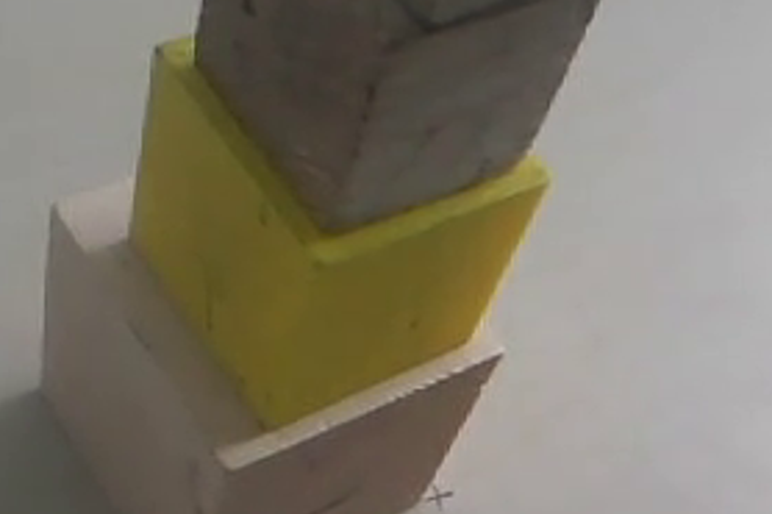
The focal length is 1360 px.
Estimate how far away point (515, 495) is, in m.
0.413
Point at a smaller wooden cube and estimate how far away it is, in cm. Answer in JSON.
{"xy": [226, 498], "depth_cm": 30.5}
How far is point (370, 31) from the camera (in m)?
0.221
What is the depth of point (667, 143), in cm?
51.8
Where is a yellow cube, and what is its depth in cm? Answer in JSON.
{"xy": [312, 315], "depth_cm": 27.0}
